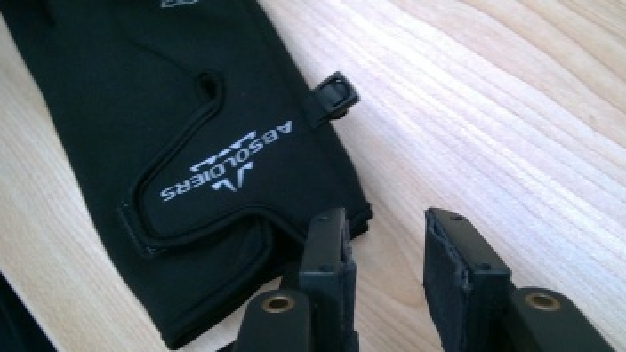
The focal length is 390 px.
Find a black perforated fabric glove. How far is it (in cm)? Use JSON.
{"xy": [210, 164], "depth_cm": 13.8}
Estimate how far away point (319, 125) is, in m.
0.146
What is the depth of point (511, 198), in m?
0.157
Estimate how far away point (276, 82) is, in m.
0.148
